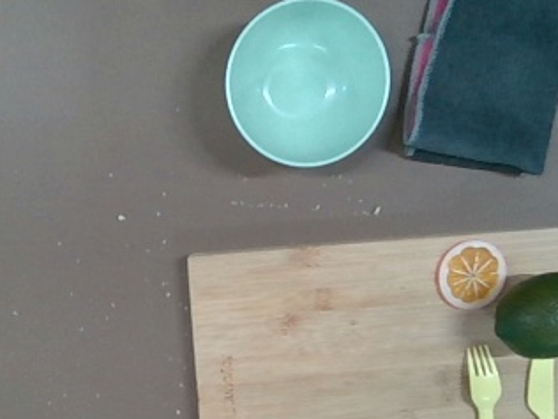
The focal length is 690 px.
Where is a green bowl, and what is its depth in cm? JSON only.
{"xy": [309, 64], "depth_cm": 53.1}
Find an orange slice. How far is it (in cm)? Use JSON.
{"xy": [474, 267], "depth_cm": 55.7}
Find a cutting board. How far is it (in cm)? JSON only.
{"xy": [336, 405], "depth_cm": 58.4}
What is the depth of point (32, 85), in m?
0.544
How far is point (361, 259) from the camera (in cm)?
55.9
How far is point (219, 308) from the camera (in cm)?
56.6
